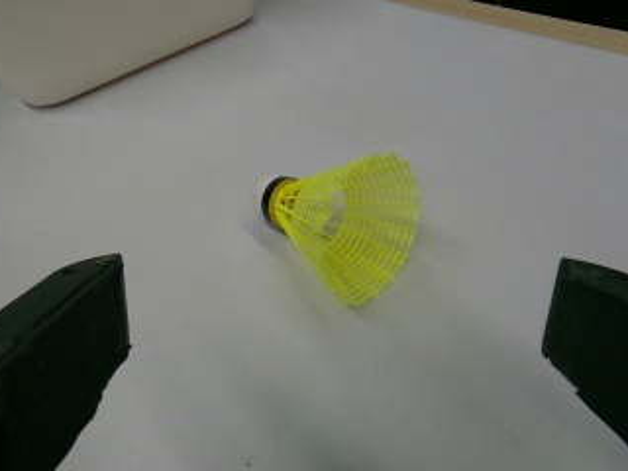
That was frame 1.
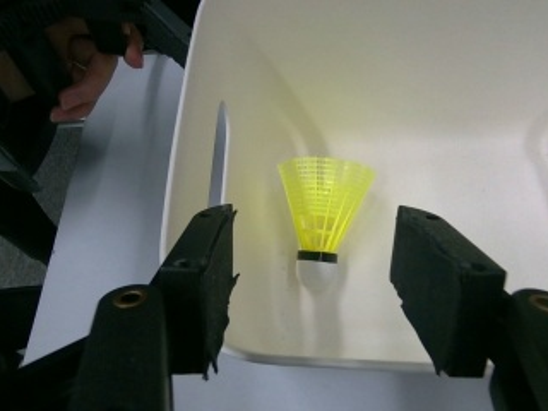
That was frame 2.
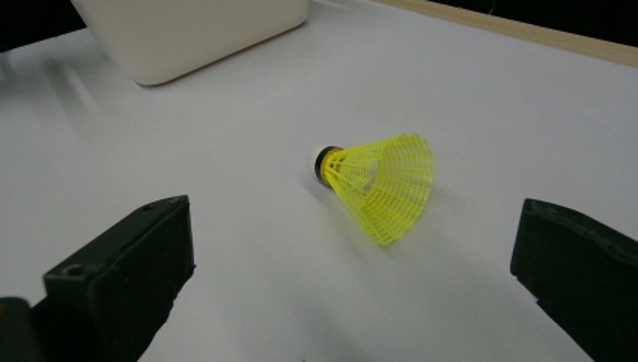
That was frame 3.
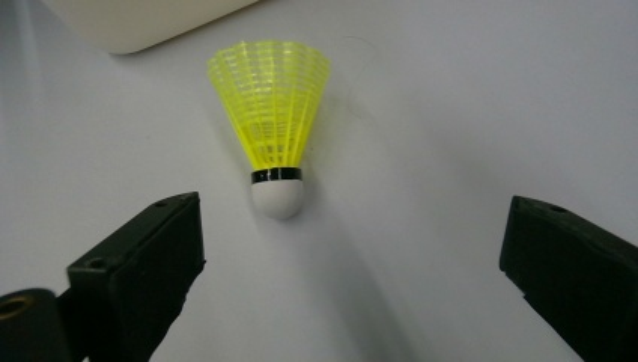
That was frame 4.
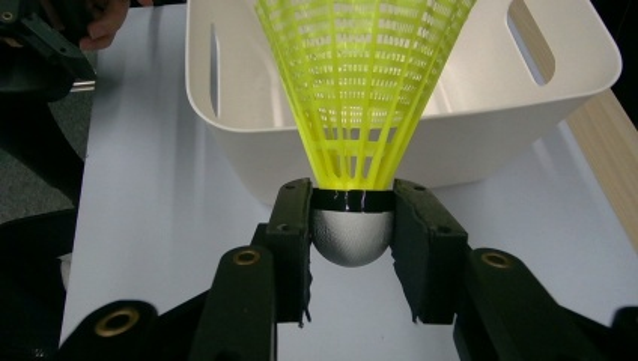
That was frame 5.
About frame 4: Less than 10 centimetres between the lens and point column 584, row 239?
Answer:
yes
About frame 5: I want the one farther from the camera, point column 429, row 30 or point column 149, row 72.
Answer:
point column 149, row 72
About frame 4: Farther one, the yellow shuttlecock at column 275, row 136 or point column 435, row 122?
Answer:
point column 435, row 122
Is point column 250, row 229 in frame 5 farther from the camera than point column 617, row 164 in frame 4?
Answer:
yes
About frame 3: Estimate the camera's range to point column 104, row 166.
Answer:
27.4 centimetres
